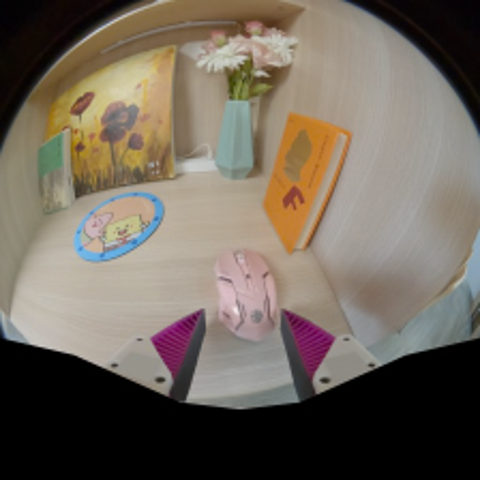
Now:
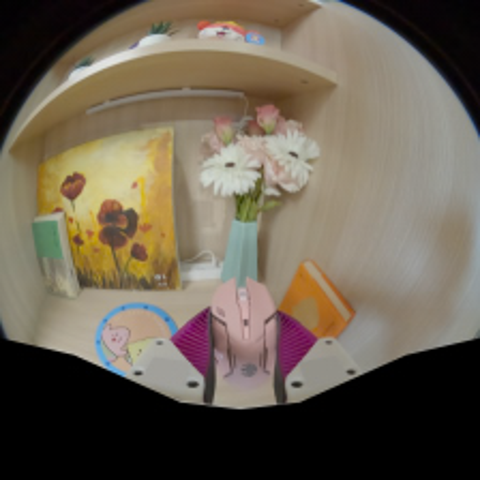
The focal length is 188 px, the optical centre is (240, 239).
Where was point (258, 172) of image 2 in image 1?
[246, 55]
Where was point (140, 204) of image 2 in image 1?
[141, 99]
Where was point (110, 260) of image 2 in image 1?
[107, 156]
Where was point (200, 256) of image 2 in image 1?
[196, 150]
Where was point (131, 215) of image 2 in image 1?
[132, 109]
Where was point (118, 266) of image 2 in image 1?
[114, 160]
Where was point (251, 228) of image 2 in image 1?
[244, 106]
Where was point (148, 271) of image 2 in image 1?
[143, 159]
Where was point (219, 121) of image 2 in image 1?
[214, 32]
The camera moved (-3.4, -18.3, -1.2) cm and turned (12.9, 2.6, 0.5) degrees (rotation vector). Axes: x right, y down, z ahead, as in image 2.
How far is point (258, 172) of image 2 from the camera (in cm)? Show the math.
Match in image 1: (246, 55)
Lens distortion: too large to triangulate
Estimated depth ≈ 31.1 cm
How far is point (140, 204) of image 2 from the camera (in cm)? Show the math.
Match in image 1: (141, 99)
Lens distortion: too large to triangulate
Estimated depth ≈ 37.2 cm
